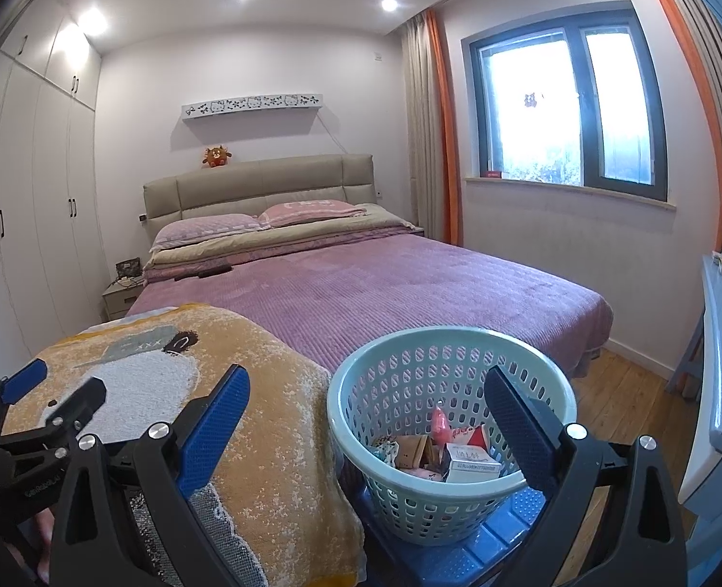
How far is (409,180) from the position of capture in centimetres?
268.3

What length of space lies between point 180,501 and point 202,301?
3.757 feet

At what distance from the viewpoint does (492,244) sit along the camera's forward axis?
6.673 ft

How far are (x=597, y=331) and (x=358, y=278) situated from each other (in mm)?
964

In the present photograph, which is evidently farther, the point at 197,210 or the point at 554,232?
the point at 197,210

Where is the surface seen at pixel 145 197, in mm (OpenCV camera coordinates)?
(-1592, -692, 1675)

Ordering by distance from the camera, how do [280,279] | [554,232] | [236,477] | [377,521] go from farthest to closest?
[554,232], [280,279], [377,521], [236,477]

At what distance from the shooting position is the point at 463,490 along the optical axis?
6.77 inches

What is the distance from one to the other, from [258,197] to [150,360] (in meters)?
1.96

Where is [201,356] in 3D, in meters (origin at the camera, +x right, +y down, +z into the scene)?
(-0.196, 0.078, 0.323)

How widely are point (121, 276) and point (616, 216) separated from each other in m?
3.38

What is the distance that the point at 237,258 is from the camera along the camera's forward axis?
60.33 inches

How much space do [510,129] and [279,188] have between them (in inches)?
70.60

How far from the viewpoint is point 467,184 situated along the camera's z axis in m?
2.13

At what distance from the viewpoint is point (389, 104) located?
7.837 ft

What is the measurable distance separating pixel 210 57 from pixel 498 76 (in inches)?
90.72

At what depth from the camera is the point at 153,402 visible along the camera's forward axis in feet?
0.80

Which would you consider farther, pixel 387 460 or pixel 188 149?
pixel 188 149

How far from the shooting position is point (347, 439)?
23.1cm

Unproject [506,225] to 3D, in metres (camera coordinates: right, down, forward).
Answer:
(1.021, -0.480, 1.877)

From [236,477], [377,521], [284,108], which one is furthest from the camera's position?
[284,108]

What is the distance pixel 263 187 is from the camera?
202.6cm

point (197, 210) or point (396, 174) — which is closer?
point (197, 210)
